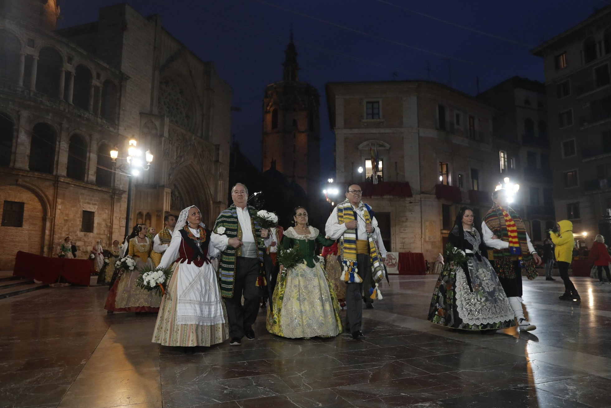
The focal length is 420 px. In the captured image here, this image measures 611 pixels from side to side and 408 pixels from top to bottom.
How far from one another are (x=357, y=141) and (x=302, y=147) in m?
37.9

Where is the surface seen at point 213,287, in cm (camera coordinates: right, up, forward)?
(-111, -101, 503)

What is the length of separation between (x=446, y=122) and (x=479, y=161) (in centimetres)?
458

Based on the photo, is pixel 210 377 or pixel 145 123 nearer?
pixel 210 377

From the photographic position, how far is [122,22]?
1006 inches

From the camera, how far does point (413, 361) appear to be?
4066 mm

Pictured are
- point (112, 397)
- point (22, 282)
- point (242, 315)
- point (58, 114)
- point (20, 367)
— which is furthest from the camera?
point (58, 114)

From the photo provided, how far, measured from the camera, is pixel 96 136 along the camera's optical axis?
2340cm

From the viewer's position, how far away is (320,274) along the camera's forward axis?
223 inches

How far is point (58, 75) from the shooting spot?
22.3 m

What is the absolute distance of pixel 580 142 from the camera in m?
33.3

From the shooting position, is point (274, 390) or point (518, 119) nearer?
point (274, 390)

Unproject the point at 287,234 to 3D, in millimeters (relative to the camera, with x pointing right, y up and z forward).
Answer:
(-248, -426, 5761)

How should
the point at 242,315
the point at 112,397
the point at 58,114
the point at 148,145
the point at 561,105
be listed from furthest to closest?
the point at 561,105
the point at 148,145
the point at 58,114
the point at 242,315
the point at 112,397

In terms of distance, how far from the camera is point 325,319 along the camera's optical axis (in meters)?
5.36

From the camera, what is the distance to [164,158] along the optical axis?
26.7 m

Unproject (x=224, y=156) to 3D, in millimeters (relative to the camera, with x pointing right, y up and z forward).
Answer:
(-6787, 3978, 35092)

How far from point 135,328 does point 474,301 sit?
4953 millimetres

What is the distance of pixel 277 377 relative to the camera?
11.8ft

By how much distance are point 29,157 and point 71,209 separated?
10.3ft

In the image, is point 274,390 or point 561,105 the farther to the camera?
point 561,105

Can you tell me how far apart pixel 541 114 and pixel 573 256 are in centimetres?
2200

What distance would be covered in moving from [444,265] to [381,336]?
4.55 feet
